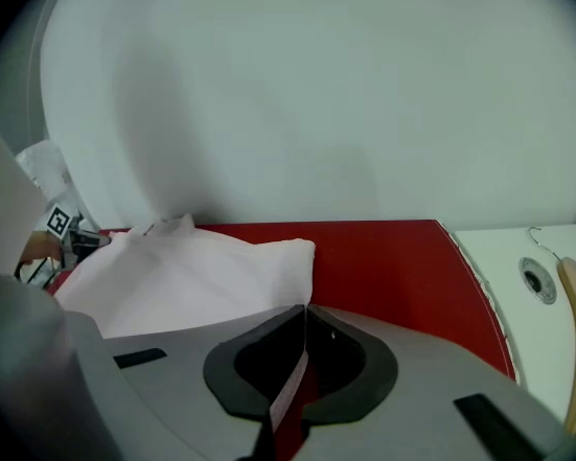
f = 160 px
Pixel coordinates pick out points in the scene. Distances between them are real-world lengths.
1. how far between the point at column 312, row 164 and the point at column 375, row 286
Around 148 millimetres, point to point.
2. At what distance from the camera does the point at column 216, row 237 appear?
The point at column 216, row 237 sits about 214 millimetres away.
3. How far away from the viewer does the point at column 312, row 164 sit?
Its depth is about 174 millimetres.
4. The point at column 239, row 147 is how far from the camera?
Maybe 184 millimetres.
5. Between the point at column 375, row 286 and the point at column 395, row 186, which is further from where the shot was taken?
The more distant is the point at column 395, row 186.
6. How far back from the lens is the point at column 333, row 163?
The depth is 166 millimetres.
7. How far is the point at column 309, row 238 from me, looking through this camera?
Around 194 millimetres.
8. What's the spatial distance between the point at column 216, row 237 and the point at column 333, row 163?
Close to 180 millimetres.
